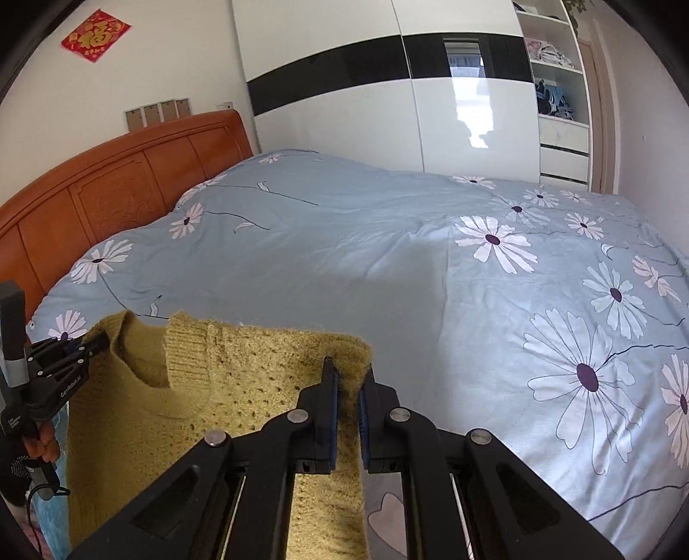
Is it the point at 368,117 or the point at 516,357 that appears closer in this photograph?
the point at 516,357

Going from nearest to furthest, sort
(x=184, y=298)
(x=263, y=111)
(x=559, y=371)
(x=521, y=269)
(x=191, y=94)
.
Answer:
(x=559, y=371), (x=521, y=269), (x=184, y=298), (x=191, y=94), (x=263, y=111)

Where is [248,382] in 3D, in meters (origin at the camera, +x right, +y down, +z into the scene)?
(-0.055, 0.049, 0.142)

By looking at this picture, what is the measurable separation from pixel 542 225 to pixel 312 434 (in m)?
0.756

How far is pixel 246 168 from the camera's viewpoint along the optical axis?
3.438 feet

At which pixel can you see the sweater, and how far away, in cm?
(181, 388), 14.8 cm

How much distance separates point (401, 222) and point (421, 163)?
853 mm

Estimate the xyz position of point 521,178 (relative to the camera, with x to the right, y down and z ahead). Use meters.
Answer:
(0.957, -0.640, 1.090)

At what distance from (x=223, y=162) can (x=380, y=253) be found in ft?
3.551

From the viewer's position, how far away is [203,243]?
74.4 centimetres

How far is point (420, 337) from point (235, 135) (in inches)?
57.30

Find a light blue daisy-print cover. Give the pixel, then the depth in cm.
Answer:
(431, 267), 48.3 cm

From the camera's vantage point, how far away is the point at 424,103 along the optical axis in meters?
1.059

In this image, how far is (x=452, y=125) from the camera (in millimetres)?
1079

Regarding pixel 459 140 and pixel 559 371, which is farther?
pixel 459 140

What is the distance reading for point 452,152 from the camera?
1173 millimetres

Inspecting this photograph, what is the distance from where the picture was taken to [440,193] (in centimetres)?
82.8

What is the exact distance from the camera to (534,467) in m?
0.168

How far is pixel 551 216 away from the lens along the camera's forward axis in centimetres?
58.4
